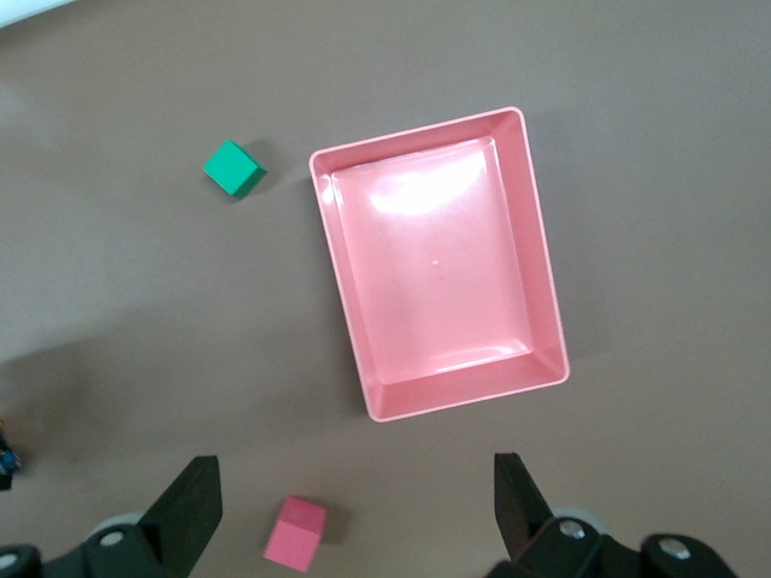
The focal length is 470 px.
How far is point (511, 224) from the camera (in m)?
0.62
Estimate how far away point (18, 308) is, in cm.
63.9
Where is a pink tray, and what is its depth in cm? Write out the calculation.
Pixel: (431, 211)
Edges: (414, 130), (474, 400)
Size in pixels = sqrt((474 - 414)**2 + (400 - 130)**2) = 277 px
True size ~ 32.9 cm
Distance from the camera = focal length * true size / size in pixels = 470 * 32.9 / 277 = 55.8 cm
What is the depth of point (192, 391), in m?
0.66
